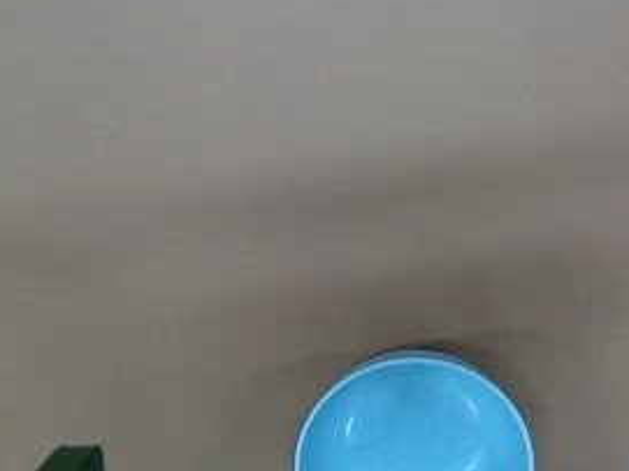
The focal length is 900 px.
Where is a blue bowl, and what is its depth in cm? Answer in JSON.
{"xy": [416, 451], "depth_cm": 54.3}
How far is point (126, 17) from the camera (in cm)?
50.6
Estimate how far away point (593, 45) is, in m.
0.51
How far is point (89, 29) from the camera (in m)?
0.51
